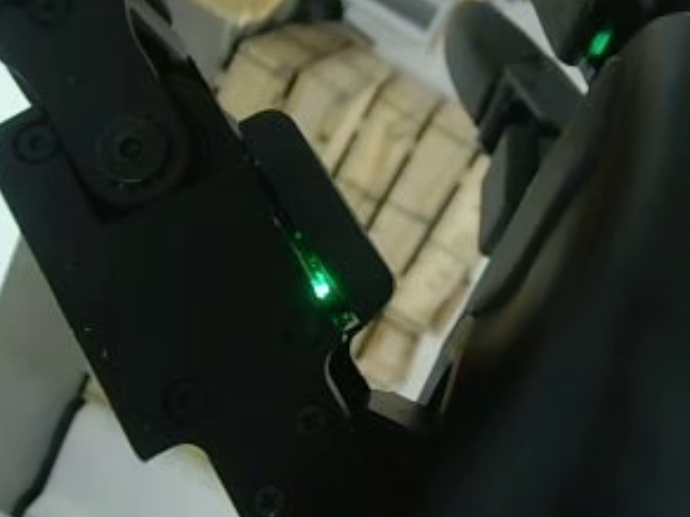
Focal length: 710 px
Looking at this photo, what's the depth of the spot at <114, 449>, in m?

Somewhere near 4.516 m.

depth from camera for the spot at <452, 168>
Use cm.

Approximately 349.3 cm.

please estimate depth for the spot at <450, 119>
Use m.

Estimated at 3.529 m.

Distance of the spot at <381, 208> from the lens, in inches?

143.0 in from the camera.

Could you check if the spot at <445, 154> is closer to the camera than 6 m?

Yes.

